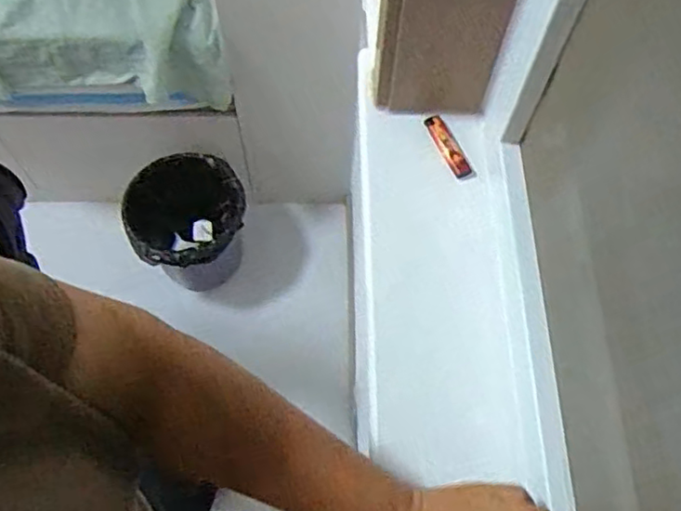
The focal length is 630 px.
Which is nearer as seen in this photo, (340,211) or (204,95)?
(204,95)

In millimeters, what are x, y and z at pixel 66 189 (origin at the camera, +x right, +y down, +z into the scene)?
(-715, -171, 1650)

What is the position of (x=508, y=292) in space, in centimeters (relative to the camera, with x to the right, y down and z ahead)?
(18.7, 4.1, 70.3)

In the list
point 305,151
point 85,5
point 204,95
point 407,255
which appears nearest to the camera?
point 407,255

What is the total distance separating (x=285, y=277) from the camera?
1599 millimetres

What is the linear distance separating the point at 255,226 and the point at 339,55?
1.561ft

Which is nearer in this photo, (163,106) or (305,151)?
(163,106)

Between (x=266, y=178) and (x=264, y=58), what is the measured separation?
0.304 metres

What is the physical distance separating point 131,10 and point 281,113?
537 millimetres

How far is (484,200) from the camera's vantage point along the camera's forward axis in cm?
72.0

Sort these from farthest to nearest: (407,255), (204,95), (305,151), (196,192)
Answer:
(305,151)
(196,192)
(204,95)
(407,255)

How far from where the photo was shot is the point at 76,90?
1.223 meters

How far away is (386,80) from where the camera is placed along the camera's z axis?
2.222 ft

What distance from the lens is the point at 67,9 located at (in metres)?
1.108

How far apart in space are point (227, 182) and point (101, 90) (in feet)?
1.075

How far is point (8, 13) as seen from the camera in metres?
1.119

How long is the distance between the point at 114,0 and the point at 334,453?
93.2cm

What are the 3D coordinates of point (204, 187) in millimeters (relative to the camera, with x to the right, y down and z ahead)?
(-309, -156, 1443)

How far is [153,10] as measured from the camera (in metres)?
1.133

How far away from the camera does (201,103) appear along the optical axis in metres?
1.272

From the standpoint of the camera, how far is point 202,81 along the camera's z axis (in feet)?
3.894

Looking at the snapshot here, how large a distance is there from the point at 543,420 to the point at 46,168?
139.2 centimetres

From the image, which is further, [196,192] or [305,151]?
[305,151]
